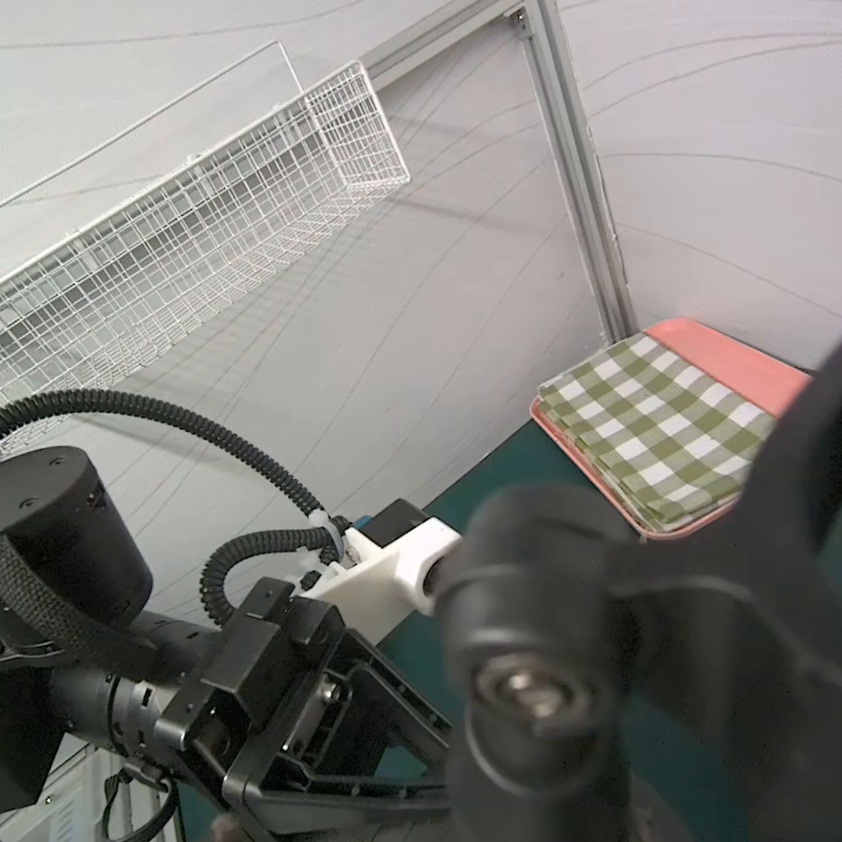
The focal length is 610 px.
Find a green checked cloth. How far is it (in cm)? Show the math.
Pixel: (656, 422)
Endpoints: (601, 473), (710, 377)
Size in the image = √((710 − 601)² + (473 − 377)²) = 145 px
Actual size ≈ 15.5 cm
Distance from the camera = focal length × actual size / size in the image = 610 × 15.5 / 145 = 65.2 cm
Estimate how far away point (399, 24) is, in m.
0.59
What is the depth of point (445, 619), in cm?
6.4
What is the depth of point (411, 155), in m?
0.64
